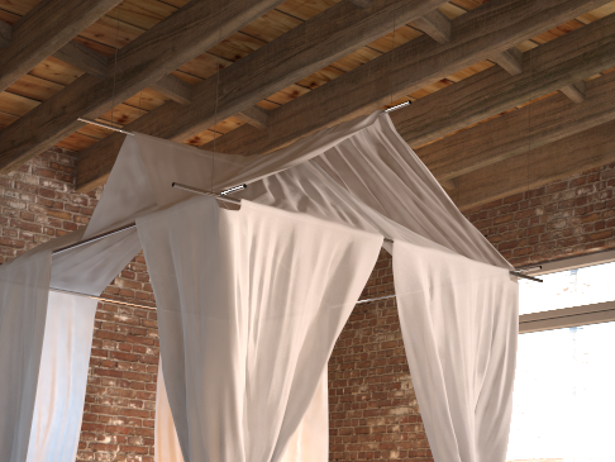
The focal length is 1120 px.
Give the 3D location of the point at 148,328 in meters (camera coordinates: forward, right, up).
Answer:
(8.23, -1.17, -0.72)

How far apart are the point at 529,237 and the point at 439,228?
8.01 ft

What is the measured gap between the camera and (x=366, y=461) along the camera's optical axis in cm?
866

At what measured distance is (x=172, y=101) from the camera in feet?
23.6

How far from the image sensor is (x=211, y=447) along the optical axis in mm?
4274

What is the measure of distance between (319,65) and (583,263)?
252 centimetres

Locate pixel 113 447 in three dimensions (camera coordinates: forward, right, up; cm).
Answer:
(785, -138, -153)

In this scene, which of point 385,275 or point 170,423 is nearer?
point 170,423

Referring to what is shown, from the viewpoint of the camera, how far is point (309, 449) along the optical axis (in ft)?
21.5

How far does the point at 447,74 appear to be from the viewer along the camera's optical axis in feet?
20.4

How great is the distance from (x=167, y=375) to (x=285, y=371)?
50cm

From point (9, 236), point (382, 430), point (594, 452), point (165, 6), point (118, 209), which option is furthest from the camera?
point (382, 430)

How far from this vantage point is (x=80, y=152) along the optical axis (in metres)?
8.10

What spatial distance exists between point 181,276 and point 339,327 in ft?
2.27

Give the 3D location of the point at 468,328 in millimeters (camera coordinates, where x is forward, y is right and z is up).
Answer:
(5211, 757, -455)

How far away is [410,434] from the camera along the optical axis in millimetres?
8339

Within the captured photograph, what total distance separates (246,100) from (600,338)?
2796mm

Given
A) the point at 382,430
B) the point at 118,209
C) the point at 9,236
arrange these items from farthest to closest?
the point at 382,430 → the point at 9,236 → the point at 118,209

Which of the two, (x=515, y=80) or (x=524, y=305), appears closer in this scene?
(x=515, y=80)

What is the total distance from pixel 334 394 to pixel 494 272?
3945 mm

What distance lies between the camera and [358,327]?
905cm

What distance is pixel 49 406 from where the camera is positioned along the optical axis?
622 cm
